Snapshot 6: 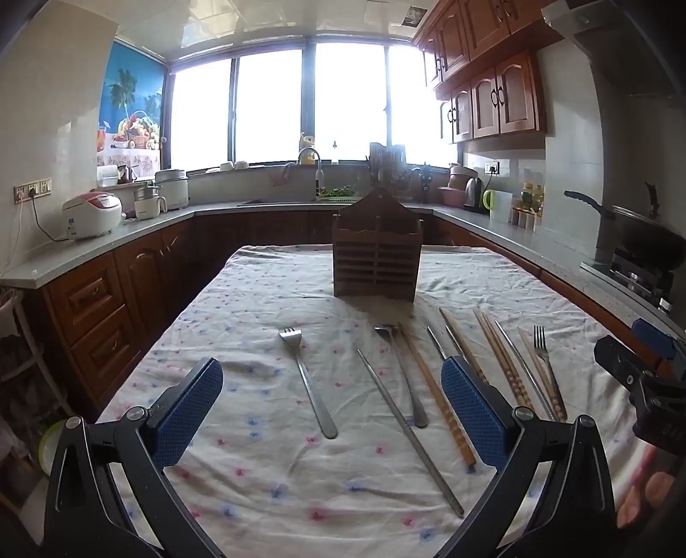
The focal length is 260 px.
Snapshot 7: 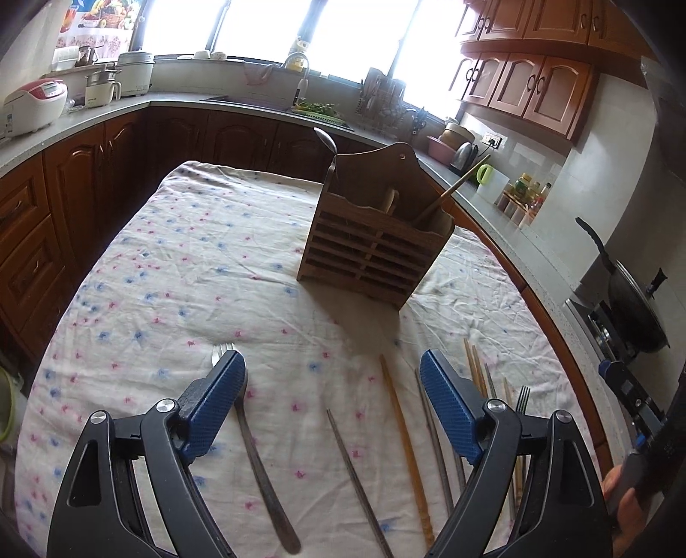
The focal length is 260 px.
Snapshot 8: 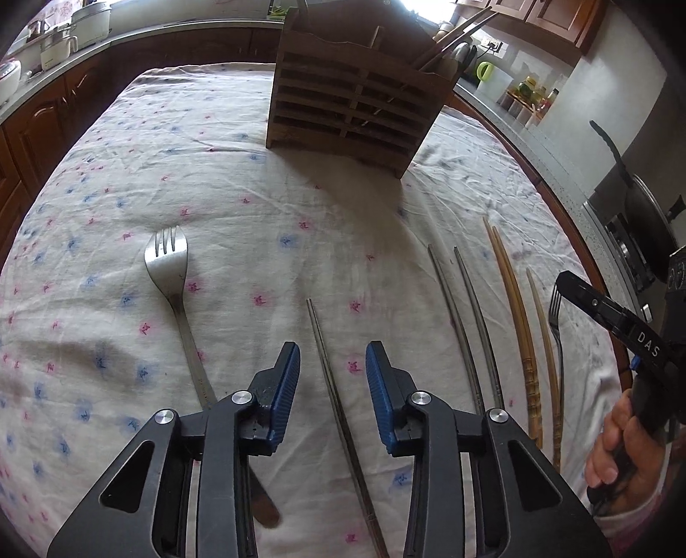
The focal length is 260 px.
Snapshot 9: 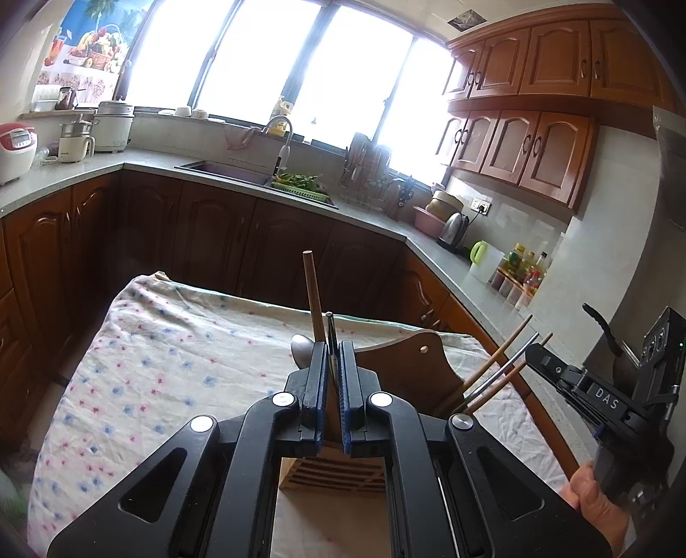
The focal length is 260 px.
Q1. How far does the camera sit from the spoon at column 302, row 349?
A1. 152 millimeters

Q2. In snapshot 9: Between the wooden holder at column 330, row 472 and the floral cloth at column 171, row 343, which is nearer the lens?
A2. the wooden holder

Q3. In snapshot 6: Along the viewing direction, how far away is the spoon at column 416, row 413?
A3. 217 millimeters

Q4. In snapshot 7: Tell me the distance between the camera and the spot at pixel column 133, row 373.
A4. 165 millimeters

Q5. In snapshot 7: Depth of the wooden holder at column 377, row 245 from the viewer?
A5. 280 millimeters

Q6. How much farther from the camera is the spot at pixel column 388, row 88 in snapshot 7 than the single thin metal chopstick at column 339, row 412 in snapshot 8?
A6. 1113 millimeters

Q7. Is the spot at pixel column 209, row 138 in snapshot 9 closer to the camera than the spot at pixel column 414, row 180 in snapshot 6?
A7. yes

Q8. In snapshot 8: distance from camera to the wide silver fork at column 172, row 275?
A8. 126 millimeters

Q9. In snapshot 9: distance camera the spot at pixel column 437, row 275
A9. 931 millimeters

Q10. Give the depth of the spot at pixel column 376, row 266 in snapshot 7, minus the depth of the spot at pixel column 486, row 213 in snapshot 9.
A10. -1093 millimeters

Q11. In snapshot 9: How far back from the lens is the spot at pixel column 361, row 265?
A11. 1263 millimeters

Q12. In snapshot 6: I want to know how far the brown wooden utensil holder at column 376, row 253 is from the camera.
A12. 419 millimeters

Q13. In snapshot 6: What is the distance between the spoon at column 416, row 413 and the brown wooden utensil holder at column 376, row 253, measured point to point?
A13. 262 millimeters

